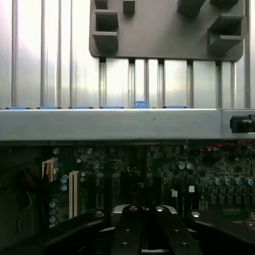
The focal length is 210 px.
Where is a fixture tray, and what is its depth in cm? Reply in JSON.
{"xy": [162, 37], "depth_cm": 28.2}
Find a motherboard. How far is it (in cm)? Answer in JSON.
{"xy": [204, 175], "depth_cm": 26.2}
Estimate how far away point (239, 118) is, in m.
0.114
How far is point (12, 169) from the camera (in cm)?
19.2
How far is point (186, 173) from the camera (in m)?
0.261
